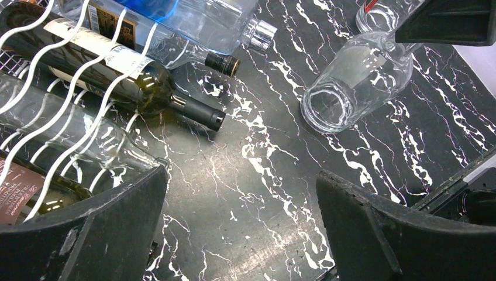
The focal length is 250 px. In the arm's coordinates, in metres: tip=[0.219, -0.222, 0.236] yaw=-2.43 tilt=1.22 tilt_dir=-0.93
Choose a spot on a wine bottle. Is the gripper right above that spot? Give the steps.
Wine bottle: at (21, 187)
Where the gripper would land: (209, 206)
Error right in the image ≈ -0.193 m
Error up in the image ≈ 0.007 m
Image right, in the arm's axes = (cos(yaw), sin(yaw)) = (cos(-2.43), sin(-2.43)) = (-0.757, -0.653)
Image up, in the arm's axes = (-sin(yaw), cos(yaw)) = (0.653, -0.757)
Move = error right × image right + error up × image up = -0.193 × (-0.757, -0.653) + 0.007 × (0.653, -0.757) = (0.151, 0.121) m
New position = tip + move = (0.219, -0.222) + (0.151, 0.121) = (0.370, -0.101) m
Distance to move = √(0.151² + 0.121²) = 0.193 m
Lined up (within 0.02 m)? 0.193 ≥ 0.02, so no
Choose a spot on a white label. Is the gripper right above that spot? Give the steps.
White label: at (123, 61)
Where the gripper would land: (209, 206)
Error right in the image ≈ -0.120 m
Error up in the image ≈ 0.163 m
Image right, in the arm's axes = (cos(yaw), sin(yaw)) = (cos(-2.43), sin(-2.43)) = (-0.757, -0.653)
Image up, in the arm's axes = (-sin(yaw), cos(yaw)) = (0.653, -0.757)
Move = error right × image right + error up × image up = -0.120 × (-0.757, -0.653) + 0.163 × (0.653, -0.757) = (0.197, -0.045) m
New position = tip + move = (0.219, -0.222) + (0.197, -0.045) = (0.416, -0.267) m
Distance to move = √(0.197² + (-0.045)²) = 0.202 m
Lined up (within 0.02 m)? 0.202 ≥ 0.02, so no
